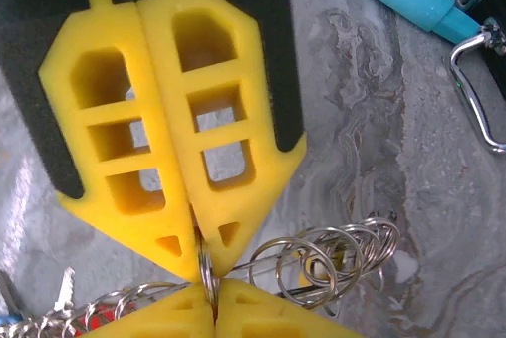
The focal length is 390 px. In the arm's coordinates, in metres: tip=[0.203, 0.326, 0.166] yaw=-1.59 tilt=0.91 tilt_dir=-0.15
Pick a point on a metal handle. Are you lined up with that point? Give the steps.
Metal handle: at (485, 39)
Going straight down, the gripper lands at: (174, 329)
Offset right in the image ≈ 0.249 m
Offset up in the image ≈ 0.216 m
Image right, in the arm's axes = (cos(yaw), sin(yaw)) = (cos(-1.59), sin(-1.59)) = (-0.019, -1.000)
Image up, in the arm's axes = (-sin(yaw), cos(yaw)) = (1.000, -0.019)
Move = offset right * image right + offset up * image up = 0.249 * (-0.019, -1.000) + 0.216 * (1.000, -0.019) = (0.211, -0.253) m
Target = tip + move = (0.203, 0.326) + (0.211, -0.253) = (0.414, 0.073) m
Distance to move = sqrt(0.211^2 + (-0.253)^2) = 0.329 m
Lined up (within 0.02 m)? 0.329 >= 0.02, so no
